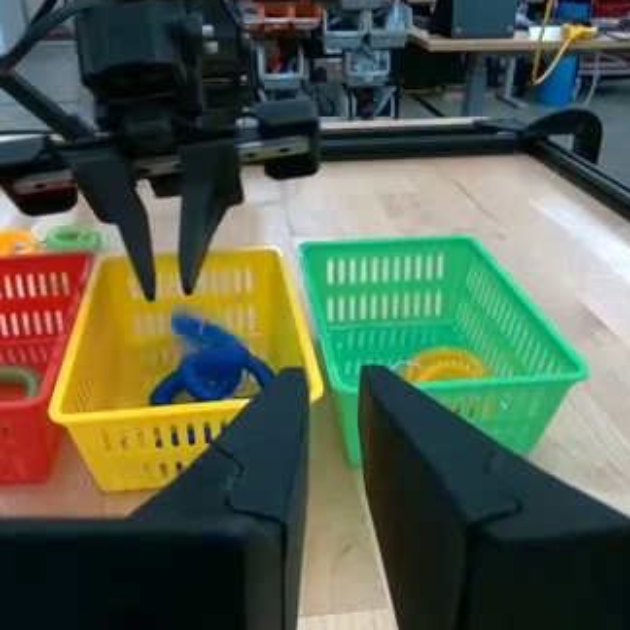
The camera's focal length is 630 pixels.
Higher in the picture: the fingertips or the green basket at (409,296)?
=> In the picture, the green basket at (409,296) appears higher than the fingertips.
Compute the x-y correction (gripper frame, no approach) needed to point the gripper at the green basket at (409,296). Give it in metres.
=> Move the gripper 0.076 m right and 0.089 m down.
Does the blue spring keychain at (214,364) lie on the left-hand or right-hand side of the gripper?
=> Pretty sure it's left.
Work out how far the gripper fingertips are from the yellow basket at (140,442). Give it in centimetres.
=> Estimated at 16.7 cm.
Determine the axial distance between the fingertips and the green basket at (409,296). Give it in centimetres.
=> About 27.2 cm along the axis.
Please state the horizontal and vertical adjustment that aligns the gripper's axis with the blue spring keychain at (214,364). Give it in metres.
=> Move 0.039 m left and 0.094 m down.
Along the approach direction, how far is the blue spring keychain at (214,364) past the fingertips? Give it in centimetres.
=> Roughly 19.0 cm.
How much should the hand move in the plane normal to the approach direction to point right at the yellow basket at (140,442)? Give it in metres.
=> It's 0.064 m left and 0.095 m down.
